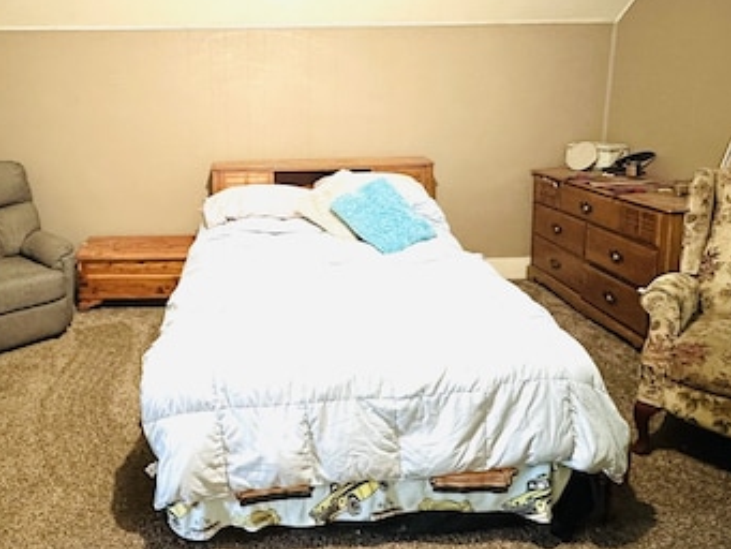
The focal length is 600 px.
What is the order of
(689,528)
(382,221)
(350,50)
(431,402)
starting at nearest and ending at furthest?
(431,402) < (689,528) < (382,221) < (350,50)

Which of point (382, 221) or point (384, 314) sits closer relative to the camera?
point (384, 314)

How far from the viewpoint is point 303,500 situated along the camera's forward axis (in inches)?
74.5

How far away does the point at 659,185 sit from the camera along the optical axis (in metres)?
3.53

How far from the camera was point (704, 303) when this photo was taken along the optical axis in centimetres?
269

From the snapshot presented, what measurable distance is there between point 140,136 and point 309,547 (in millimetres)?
2697

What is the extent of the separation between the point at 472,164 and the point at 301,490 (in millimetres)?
2794

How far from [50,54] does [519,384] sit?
3213 mm

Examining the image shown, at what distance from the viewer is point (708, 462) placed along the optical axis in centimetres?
252

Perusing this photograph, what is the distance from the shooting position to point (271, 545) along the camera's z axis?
74.7 inches

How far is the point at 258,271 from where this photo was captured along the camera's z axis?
238 centimetres

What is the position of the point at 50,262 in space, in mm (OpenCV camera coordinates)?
(-1720, -57, 3014)

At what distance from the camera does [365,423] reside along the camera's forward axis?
5.91ft

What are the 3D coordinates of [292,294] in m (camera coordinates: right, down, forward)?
(-0.28, 0.07, 2.18)

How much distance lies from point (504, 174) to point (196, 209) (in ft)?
6.78

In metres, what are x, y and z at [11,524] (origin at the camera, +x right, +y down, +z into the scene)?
(-1.13, 0.79, 1.84)

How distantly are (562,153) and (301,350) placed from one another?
298cm

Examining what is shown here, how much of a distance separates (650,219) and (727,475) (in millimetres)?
1173

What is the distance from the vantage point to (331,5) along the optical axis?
11.5 ft

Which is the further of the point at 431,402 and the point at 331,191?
the point at 331,191

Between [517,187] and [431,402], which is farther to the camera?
[517,187]

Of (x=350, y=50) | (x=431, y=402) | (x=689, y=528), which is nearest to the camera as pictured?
(x=431, y=402)

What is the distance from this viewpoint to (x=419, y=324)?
6.53ft
